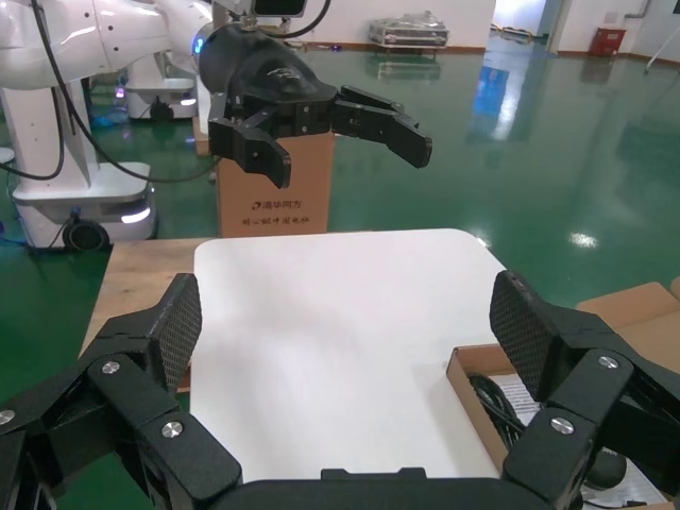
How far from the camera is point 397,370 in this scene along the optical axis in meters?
0.66

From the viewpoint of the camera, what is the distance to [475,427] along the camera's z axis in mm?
584

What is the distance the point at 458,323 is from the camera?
74.7 cm

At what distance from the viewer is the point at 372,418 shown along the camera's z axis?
59.1cm

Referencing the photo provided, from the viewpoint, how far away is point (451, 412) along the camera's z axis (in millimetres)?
603

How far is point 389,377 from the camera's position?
0.65 metres

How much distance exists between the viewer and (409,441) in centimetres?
56.4

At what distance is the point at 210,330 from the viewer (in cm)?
71.8

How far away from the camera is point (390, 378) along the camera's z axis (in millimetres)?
645
